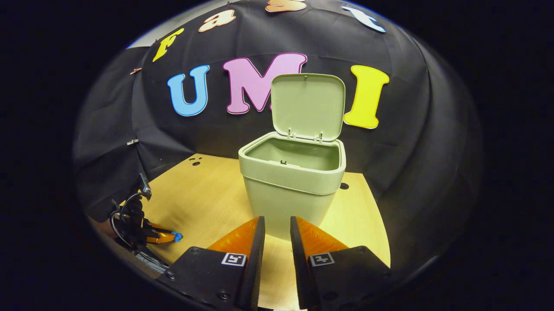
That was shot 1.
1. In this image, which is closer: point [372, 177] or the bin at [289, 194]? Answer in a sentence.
Of point [372, 177] and the bin at [289, 194], the lower depth value goes to the bin at [289, 194].
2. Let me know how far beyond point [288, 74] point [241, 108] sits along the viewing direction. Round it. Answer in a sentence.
The depth of point [241, 108] exceeds that of point [288, 74] by 26 cm.
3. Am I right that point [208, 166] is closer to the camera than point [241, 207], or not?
no
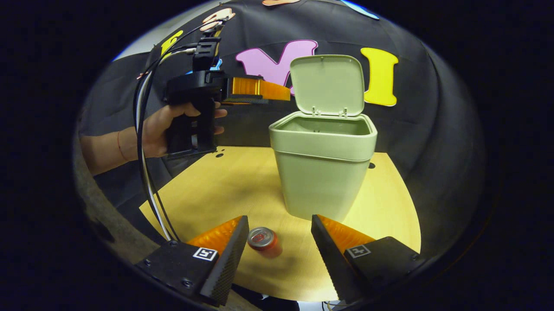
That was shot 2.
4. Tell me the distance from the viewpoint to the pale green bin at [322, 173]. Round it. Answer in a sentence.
The pale green bin at [322, 173] lies at roughly 24 cm from the camera.
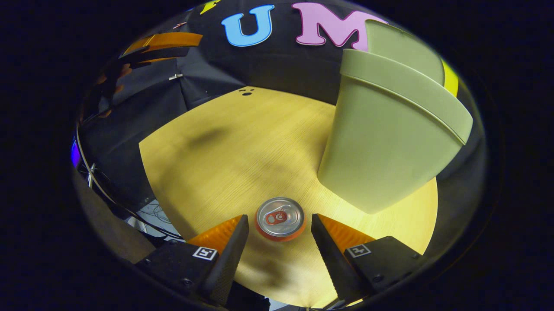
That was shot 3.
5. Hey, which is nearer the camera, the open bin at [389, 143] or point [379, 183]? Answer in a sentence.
Between the open bin at [389, 143] and point [379, 183], the one closer to the camera is the open bin at [389, 143].
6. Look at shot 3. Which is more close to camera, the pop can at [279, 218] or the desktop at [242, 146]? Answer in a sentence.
Comparing the pop can at [279, 218] and the desktop at [242, 146], the smaller distance from the camera belongs to the pop can.
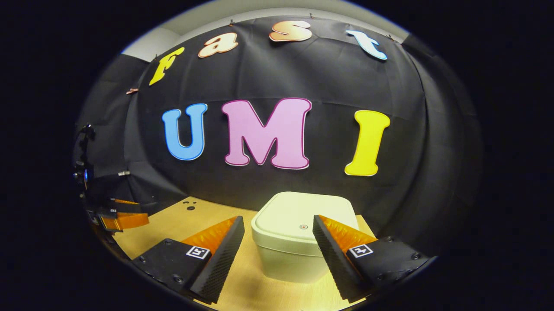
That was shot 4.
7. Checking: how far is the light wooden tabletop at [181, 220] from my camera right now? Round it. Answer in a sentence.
The depth of the light wooden tabletop at [181, 220] is 51 cm.
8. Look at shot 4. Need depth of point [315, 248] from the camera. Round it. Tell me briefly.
The camera is separated from point [315, 248] by 17 cm.
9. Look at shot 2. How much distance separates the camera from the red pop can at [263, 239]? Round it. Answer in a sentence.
Relative to the camera, the red pop can at [263, 239] sits at a depth of 21 cm.
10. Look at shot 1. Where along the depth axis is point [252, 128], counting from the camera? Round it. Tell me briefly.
Point [252, 128] sits 60 cm from the camera.
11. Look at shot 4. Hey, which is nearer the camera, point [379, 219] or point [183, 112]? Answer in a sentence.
Of point [379, 219] and point [183, 112], the camera is closer to point [183, 112].
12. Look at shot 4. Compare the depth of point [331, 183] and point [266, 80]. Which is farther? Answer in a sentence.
From the camera's viewpoint, the farther of point [331, 183] and point [266, 80] is point [331, 183].
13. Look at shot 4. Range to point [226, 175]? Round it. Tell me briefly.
Point [226, 175] is at a depth of 60 cm.
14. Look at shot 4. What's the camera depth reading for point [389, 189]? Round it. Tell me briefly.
The distance from the camera to point [389, 189] is 50 cm.
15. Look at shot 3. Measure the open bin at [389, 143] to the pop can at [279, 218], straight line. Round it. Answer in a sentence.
A string stretched from the open bin at [389, 143] to the pop can at [279, 218] would measure 16 cm.
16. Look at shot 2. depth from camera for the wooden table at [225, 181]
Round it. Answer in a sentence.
Relative to the camera, the wooden table at [225, 181] sits at a depth of 57 cm.
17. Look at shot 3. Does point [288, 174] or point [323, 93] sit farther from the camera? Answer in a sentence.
Of point [288, 174] and point [323, 93], the one sitting further away is point [323, 93].
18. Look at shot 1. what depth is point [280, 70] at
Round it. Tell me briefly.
The z-distance from the camera to point [280, 70] is 41 cm.
